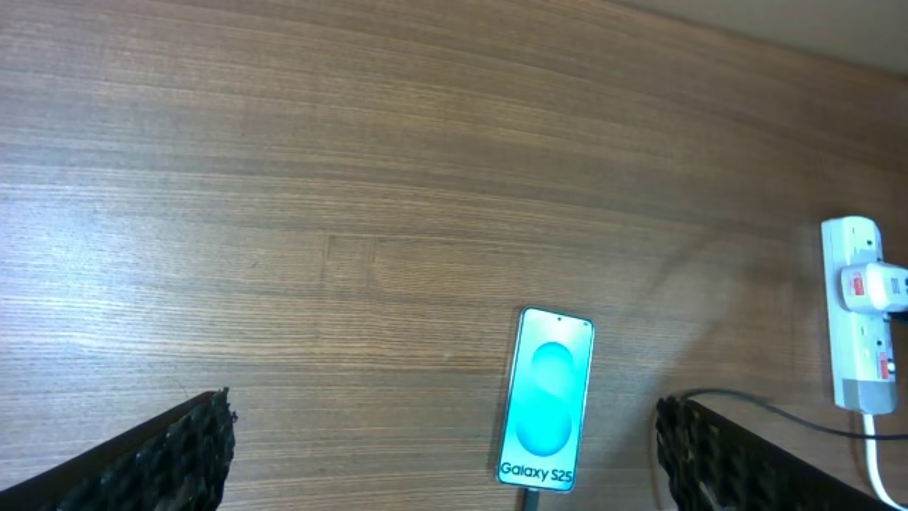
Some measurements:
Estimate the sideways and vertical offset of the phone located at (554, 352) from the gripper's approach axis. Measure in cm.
8.6 to the right, 17.9 down

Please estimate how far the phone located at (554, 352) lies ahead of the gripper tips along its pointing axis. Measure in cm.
25.2

